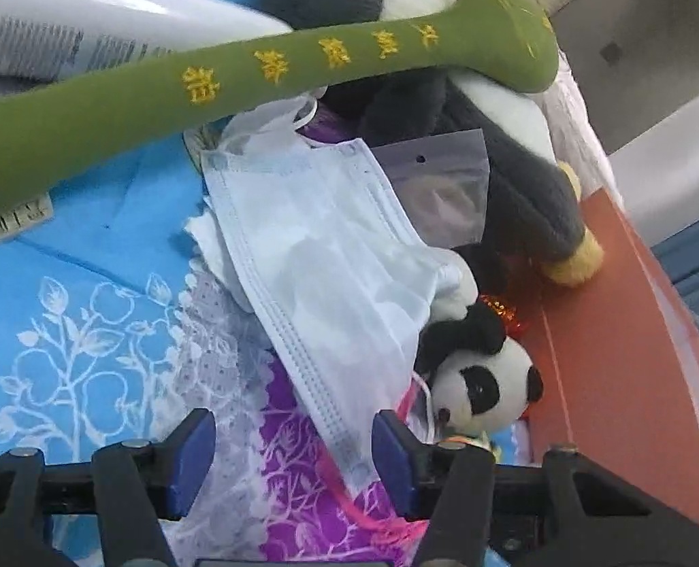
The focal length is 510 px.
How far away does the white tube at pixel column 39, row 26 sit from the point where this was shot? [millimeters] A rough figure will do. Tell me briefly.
About 156 mm.
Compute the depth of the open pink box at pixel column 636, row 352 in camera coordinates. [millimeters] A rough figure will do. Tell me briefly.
Depth: 299 mm.
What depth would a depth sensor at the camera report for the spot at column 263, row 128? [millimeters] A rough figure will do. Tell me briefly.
Depth: 244 mm.
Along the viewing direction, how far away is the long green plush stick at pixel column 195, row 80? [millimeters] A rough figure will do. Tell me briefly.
Maybe 176 mm.
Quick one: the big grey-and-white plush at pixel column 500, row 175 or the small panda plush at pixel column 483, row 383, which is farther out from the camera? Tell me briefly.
The big grey-and-white plush sits farther back.
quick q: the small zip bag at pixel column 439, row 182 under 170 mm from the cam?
No
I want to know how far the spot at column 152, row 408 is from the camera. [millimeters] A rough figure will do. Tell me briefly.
It's roughly 157 mm from the lens.
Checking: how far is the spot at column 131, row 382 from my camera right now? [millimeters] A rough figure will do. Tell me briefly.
It's roughly 155 mm from the lens.
